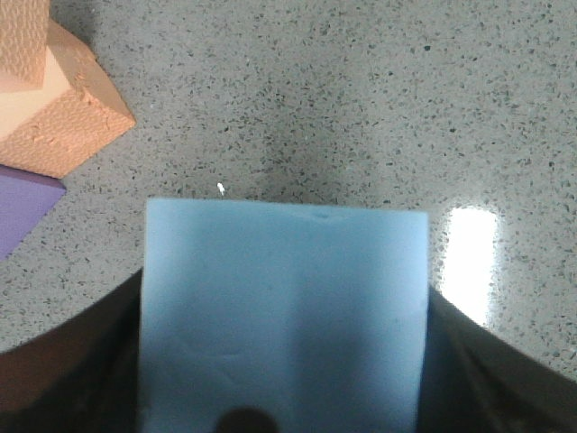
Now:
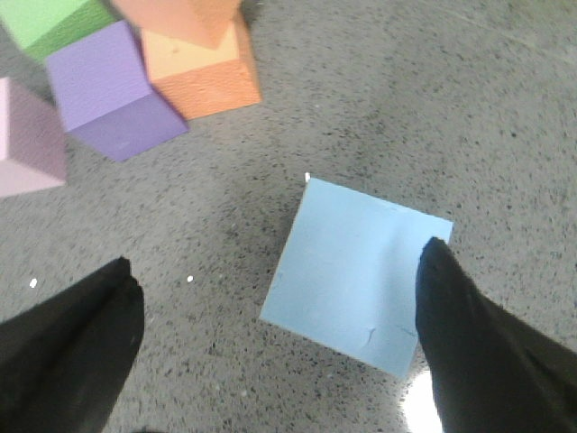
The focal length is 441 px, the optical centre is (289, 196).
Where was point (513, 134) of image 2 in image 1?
[426, 48]
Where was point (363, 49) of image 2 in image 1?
[226, 17]
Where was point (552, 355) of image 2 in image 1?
on the gripper
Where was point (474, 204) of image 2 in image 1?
[414, 143]
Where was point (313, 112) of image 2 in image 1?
[199, 112]
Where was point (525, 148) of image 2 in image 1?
[444, 58]
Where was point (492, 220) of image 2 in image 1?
[441, 153]
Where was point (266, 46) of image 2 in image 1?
[117, 58]
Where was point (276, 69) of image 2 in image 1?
[138, 80]
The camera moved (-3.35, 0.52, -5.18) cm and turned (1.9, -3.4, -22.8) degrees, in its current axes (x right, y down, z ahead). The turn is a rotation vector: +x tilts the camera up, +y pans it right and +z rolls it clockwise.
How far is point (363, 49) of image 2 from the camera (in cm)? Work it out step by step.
Match in image 1: (226, 17)
Lens distortion: small
With the camera's turn undone = (226, 17) rotated by (-1.9, 3.4, 22.8) degrees = (323, 29)
Disparity in x = 323 - 363 = -40 px
Pixels from centre = 323 - 289 = 34 px
Depth = (focal length * move right - pixels from centre * move ahead) / disparity = (441 * (-3.35) - 34 * (-5.18)) / (-40) = (-1477.35 - (-176.12)) / (-40) = -1301.23 / (-40) = 32.5 cm
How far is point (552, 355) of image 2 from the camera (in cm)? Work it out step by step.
Match in image 1: it moves with the camera, so can't triangulate
Estimated depth ≈ 7.1 cm
